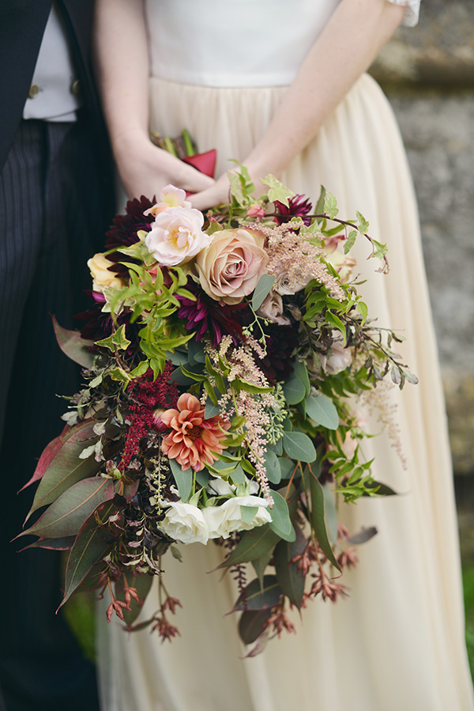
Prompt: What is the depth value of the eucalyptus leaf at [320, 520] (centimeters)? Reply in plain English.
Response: The eucalyptus leaf at [320, 520] sits about 101.7 centimeters away.

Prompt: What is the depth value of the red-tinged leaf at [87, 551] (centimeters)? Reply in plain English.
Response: The red-tinged leaf at [87, 551] sits about 94.6 centimeters away.

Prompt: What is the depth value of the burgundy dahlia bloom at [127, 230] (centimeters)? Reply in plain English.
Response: The burgundy dahlia bloom at [127, 230] sits about 102.4 centimeters away.

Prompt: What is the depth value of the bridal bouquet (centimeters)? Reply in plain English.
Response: The bridal bouquet sits about 94.9 centimeters away.

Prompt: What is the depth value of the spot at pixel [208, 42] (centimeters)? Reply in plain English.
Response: The spot at pixel [208, 42] sits about 119.2 centimeters away.

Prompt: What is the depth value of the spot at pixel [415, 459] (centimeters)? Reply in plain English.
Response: The spot at pixel [415, 459] sits about 130.6 centimeters away.

